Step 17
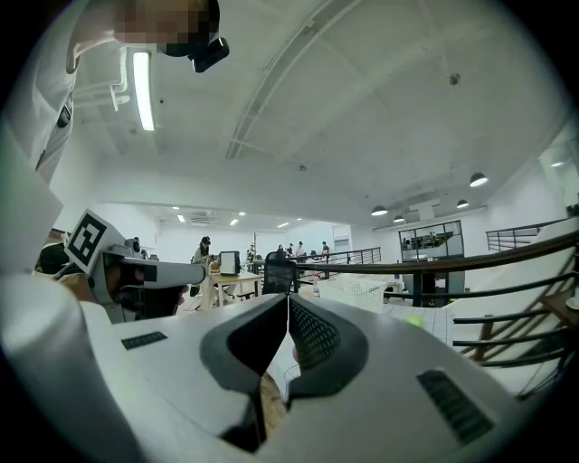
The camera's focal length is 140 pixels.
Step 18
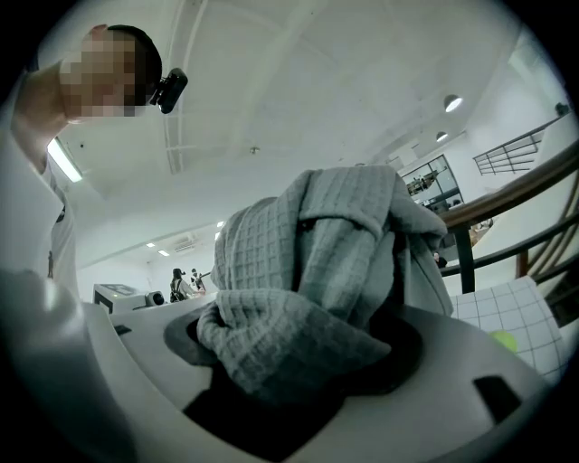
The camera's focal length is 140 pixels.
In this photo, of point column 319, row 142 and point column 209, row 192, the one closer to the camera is point column 209, row 192.
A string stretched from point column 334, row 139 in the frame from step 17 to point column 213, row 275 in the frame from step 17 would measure 3.9 m.
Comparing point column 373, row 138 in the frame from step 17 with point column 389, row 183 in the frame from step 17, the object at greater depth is point column 389, row 183 in the frame from step 17.
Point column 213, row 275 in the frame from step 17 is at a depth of 2.4 m.
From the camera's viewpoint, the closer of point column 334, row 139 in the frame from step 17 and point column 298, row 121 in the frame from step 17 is point column 298, row 121 in the frame from step 17.
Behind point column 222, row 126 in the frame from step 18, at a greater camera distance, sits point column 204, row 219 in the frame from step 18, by 0.5 m.
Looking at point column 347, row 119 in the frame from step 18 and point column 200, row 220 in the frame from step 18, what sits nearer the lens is point column 200, row 220 in the frame from step 18.
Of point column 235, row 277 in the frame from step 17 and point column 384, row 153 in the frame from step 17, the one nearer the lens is point column 235, row 277 in the frame from step 17.
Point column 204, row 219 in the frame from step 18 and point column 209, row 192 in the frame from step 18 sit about 0.6 m from each other.
